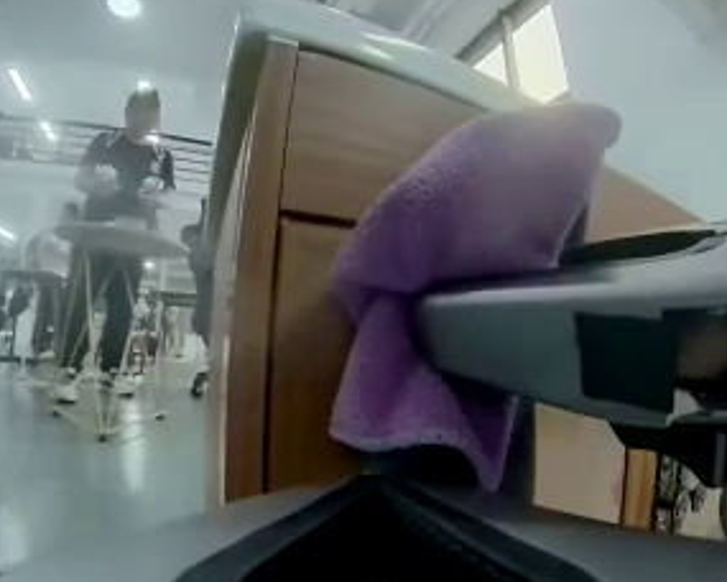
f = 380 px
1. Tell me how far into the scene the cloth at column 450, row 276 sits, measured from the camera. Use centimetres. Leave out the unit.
11.0
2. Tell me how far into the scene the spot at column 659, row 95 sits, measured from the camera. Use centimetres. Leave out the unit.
211.0
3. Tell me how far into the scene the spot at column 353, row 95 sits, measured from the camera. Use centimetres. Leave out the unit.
14.9
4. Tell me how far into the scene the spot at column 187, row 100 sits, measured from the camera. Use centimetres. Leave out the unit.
525.9
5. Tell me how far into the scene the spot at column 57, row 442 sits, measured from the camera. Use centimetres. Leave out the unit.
89.8
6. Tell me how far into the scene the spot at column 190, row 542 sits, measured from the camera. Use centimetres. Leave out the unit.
6.8
